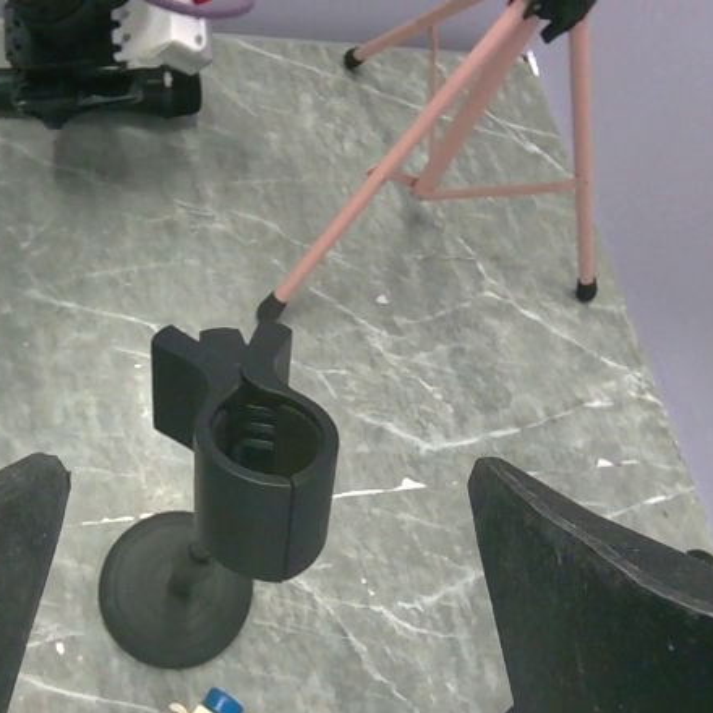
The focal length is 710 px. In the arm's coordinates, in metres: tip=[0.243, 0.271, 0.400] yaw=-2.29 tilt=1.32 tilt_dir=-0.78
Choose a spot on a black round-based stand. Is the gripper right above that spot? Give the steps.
Black round-based stand: at (174, 600)
Where the gripper would land: (215, 549)
Gap right in the image: about 0.010 m (measured in the arm's xy plane; from this camera angle, the point appears left of the landing spot)
Gap up in the image: about 0.027 m (measured in the arm's xy plane; from this camera angle, the point appears below the landing spot)
Image right, in the arm's axes = (cos(yaw), sin(yaw)) = (cos(-2.29), sin(-2.29)) = (-0.659, -0.752)
Image up, in the arm's axes = (-sin(yaw), cos(yaw)) = (0.752, -0.659)
Move = gap right * image right + gap up * image up = 0.010 * (-0.659, -0.752) + 0.027 * (0.752, -0.659) = (0.014, -0.025) m
New position = tip + move = (0.243, 0.271) + (0.014, -0.025) = (0.257, 0.246) m
Length of the move = sqrt(0.014^2 + (-0.025)^2) = 0.029 m
Lined up (within 0.02 m)? 0.029 >= 0.02, so no
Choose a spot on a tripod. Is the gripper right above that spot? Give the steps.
Tripod: at (480, 60)
Where the gripper would land: (215, 549)
Gap right in the image: about 0.182 m
Gap up in the image: about 0.366 m
Image right, in the arm's axes = (cos(yaw), sin(yaw)) = (cos(-2.29), sin(-2.29)) = (-0.659, -0.752)
Image up, in the arm's axes = (-sin(yaw), cos(yaw)) = (0.752, -0.659)
Move = gap right * image right + gap up * image up = 0.182 * (-0.659, -0.752) + 0.366 * (0.752, -0.659) = (0.155, -0.378) m
New position = tip + move = (0.243, 0.271) + (0.155, -0.378) = (0.398, -0.107) m
Length of the move = sqrt(0.155^2 + (-0.378)^2) = 0.409 m
Lined up (within 0.02 m)? 0.409 >= 0.02, so no
